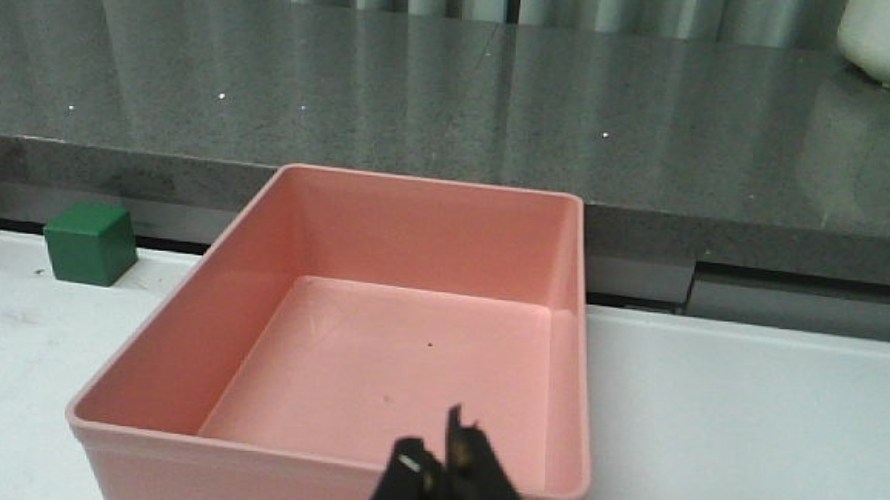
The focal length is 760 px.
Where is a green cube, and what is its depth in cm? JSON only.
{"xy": [88, 240], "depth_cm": 60.5}
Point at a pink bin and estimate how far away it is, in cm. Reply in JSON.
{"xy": [365, 302], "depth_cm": 61.8}
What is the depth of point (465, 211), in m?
0.594
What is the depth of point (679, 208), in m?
0.597
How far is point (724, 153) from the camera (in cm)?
70.8
